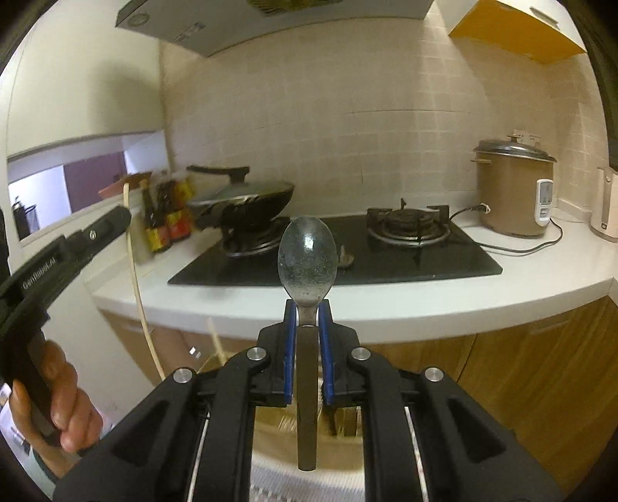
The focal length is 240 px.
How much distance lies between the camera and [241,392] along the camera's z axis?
6.3 cm

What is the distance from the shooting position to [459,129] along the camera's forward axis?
638 millimetres

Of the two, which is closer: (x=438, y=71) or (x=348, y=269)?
(x=348, y=269)

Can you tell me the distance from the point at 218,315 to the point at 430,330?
33.6cm

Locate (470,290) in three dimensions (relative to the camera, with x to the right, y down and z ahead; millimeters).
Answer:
(260, 64, 311)

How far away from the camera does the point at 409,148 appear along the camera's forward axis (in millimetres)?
713

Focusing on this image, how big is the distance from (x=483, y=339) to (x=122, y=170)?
5.271ft

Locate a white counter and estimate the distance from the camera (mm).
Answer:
(425, 304), 311 mm

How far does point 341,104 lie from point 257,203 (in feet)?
1.626

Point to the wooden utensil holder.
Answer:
(278, 424)

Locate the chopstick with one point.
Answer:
(136, 285)

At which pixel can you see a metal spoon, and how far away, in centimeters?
(306, 263), 13.6 centimeters

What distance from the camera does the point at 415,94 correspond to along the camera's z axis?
62.4cm

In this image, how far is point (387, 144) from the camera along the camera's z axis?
2.380 ft

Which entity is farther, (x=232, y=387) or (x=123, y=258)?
(x=123, y=258)

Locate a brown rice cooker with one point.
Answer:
(509, 192)

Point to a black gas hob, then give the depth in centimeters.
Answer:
(386, 258), 45.6 centimeters

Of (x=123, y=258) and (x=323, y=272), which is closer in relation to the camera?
(x=323, y=272)

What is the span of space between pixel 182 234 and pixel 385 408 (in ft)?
3.060

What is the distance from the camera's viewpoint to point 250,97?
29.11 inches

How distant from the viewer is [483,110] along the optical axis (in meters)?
0.575

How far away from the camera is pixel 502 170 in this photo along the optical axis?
0.419 m

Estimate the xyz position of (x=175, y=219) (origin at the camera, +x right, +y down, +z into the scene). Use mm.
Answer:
(-501, -120, 796)
